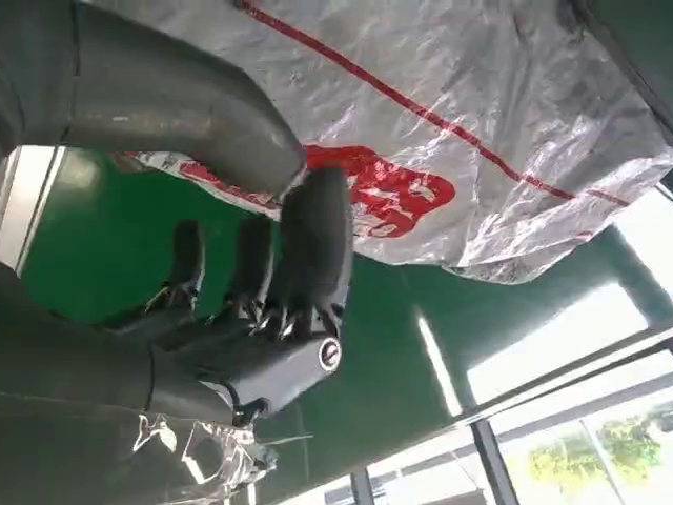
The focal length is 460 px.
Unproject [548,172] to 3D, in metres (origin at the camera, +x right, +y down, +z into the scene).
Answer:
(0.113, -0.043, 0.253)

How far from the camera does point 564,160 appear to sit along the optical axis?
0.251 m

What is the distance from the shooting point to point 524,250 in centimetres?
30.6

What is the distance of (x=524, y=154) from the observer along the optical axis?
0.241m

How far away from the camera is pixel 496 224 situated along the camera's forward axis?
0.911 ft

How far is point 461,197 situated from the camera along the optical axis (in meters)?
0.263

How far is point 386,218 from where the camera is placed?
267 mm

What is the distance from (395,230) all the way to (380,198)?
0.030 meters

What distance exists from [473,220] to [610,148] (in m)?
0.076

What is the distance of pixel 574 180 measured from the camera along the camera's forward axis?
0.859 feet

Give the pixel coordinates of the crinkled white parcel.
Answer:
[483, 138]

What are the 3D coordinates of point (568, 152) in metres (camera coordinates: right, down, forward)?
(0.120, -0.052, 0.247)

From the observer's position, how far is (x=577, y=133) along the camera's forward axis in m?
0.240

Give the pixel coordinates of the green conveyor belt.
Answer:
(105, 242)
